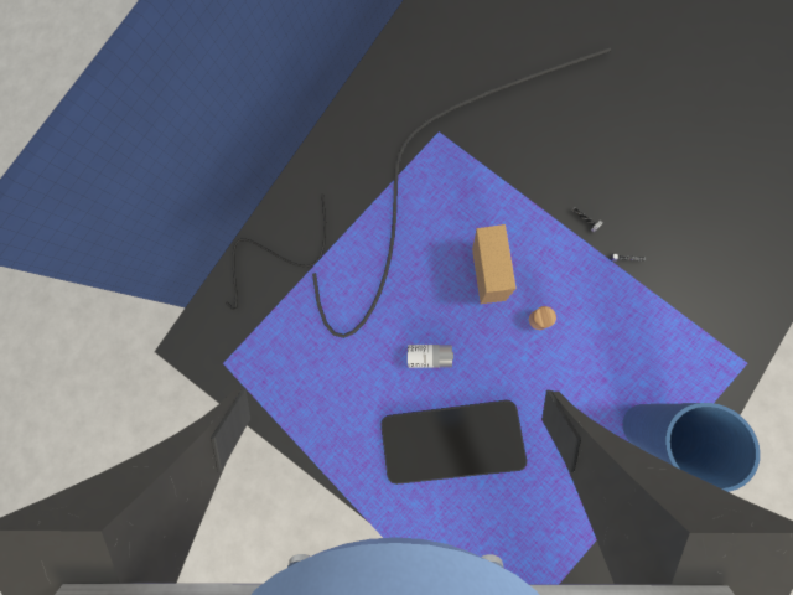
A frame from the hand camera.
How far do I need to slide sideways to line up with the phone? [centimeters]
The side offset from the fingertips to the phone works out to 6.2 cm right.
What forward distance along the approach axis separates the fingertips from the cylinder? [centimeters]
For the fingertips to be even with the cylinder, the arm must advance 26.6 cm.
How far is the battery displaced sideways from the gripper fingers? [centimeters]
In the left-right direction, the battery is displaced from the claw by 3.8 cm right.
